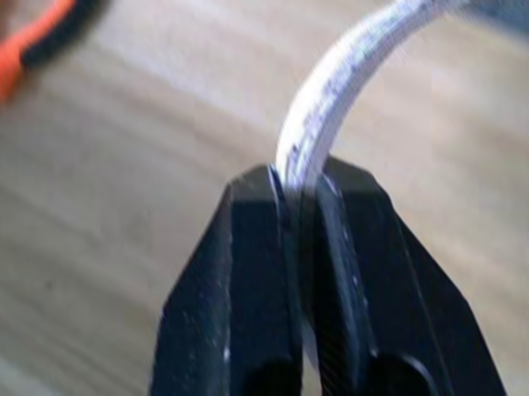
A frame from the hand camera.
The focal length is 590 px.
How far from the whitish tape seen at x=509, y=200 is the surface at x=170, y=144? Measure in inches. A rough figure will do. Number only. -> 6
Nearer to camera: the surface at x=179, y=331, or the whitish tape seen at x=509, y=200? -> surface at x=179, y=331
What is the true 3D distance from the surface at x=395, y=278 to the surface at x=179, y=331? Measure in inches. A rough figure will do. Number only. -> 1
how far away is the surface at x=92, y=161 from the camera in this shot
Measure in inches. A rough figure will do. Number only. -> 10
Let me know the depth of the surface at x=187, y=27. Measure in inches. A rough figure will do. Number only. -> 10
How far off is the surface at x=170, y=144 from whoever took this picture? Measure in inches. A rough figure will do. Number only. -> 10
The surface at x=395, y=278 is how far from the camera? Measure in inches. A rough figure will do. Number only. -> 3
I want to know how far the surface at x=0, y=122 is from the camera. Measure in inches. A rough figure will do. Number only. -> 10
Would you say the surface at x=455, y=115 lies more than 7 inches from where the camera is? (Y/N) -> Y
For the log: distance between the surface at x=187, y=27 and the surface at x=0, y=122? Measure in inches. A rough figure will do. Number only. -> 4
